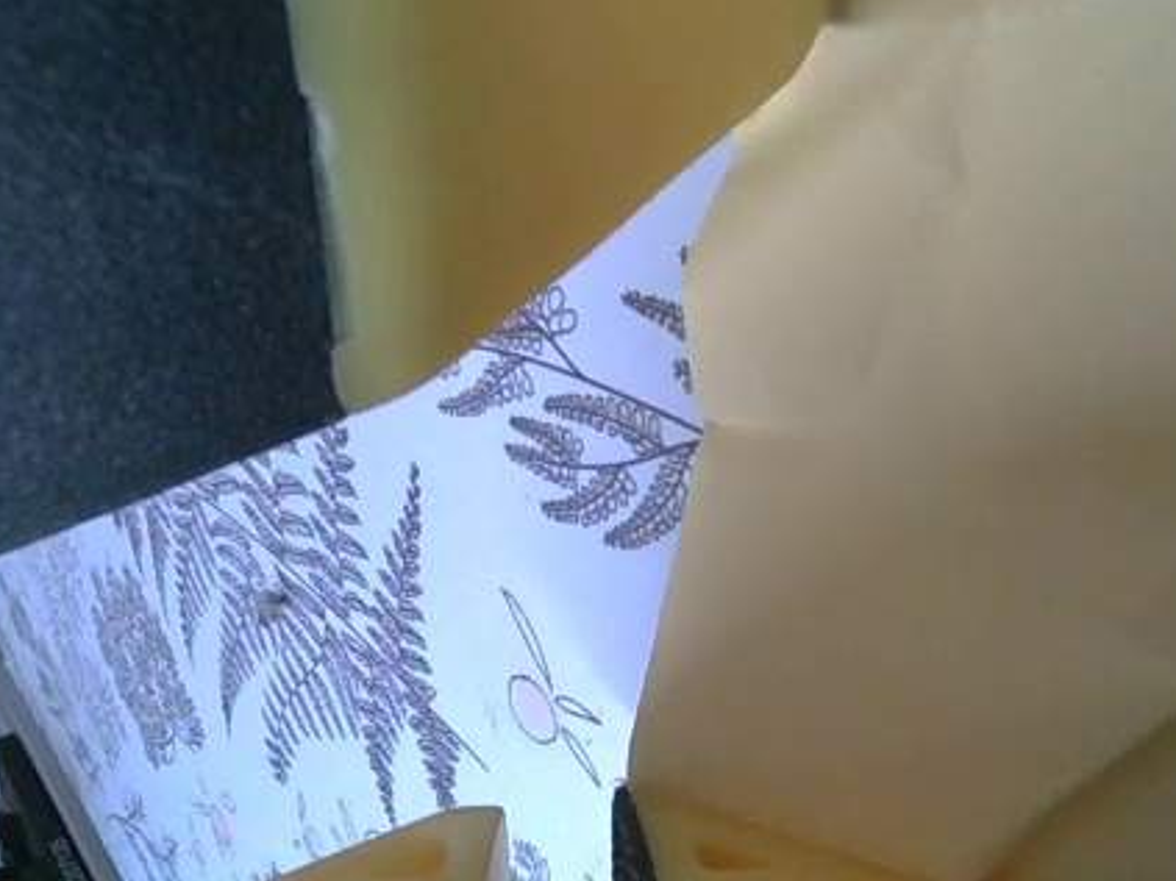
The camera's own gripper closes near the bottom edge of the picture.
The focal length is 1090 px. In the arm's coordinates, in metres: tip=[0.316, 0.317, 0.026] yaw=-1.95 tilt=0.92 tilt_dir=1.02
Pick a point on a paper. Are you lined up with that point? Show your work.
Paper: at (1063, 270)
Going straight down, the gripper lands at: (653, 807)
Gap right in the picture ≈ 0.031 m
Gap up in the picture ≈ 0.052 m
Picture right, in the arm's axes = (cos(yaw), sin(yaw)) = (cos(-1.95), sin(-1.95)) = (-0.370, -0.929)
Picture up, in the arm's axes = (-sin(yaw), cos(yaw)) = (0.929, -0.370)
Move = gap right × picture right + gap up × picture up = 0.031 × (-0.370, -0.929) + 0.052 × (0.929, -0.370) = (0.037, -0.048) m
New position = tip + move = (0.316, 0.317) + (0.037, -0.048) = (0.353, 0.269) m
Length of the move = √(0.037² + (-0.048)²) = 0.061 m
Lined up (within 0.02 m)? 0.061 ≥ 0.02, so no
